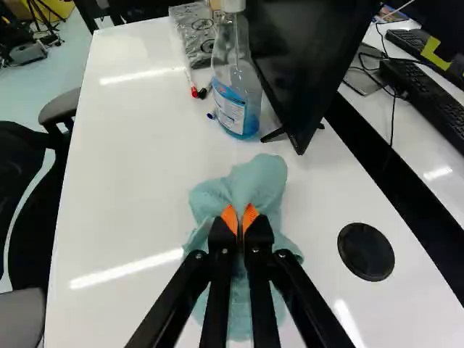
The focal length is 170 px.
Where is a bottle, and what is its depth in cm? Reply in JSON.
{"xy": [237, 90], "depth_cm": 29.2}
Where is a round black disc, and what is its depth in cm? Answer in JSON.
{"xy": [365, 249], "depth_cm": 27.6}
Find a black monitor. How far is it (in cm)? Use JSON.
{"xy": [305, 41], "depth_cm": 22.9}
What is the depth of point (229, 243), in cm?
12.5
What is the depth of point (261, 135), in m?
0.40
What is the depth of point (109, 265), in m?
0.26
